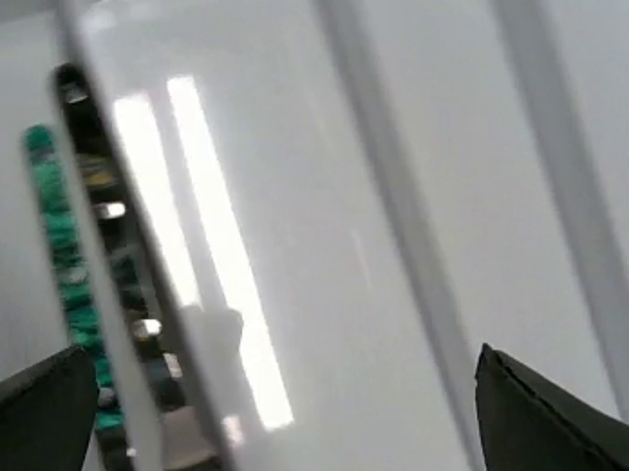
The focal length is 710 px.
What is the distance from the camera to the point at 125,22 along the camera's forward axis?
0.925 feet

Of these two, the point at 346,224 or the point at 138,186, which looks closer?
the point at 138,186

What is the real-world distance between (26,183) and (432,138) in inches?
6.62

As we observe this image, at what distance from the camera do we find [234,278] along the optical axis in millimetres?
285

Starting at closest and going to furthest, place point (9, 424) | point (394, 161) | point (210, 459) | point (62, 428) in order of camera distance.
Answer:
point (9, 424)
point (62, 428)
point (210, 459)
point (394, 161)

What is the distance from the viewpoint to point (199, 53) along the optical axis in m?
0.29

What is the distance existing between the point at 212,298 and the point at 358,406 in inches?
3.04

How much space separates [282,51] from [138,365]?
0.461ft

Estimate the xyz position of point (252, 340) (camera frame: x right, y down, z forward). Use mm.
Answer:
(-25, 43, 285)

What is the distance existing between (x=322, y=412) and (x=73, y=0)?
18.5 centimetres

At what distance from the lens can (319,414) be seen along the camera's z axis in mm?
290

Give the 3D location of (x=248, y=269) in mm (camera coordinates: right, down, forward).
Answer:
(-27, 14, 288)

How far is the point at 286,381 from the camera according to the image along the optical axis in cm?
28.8

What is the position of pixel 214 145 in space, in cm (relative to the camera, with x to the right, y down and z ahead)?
(-4.0, -3.6, 28.8)

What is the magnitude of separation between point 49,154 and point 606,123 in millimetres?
249

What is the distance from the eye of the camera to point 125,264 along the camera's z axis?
269mm

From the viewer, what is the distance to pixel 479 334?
12.28 inches

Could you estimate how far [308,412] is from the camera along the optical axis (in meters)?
0.29

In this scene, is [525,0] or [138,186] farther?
[525,0]

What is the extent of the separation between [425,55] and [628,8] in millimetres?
111

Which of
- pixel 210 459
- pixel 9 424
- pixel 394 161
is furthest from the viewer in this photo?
pixel 394 161

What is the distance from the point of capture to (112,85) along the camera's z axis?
0.28m

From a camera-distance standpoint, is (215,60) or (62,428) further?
(215,60)
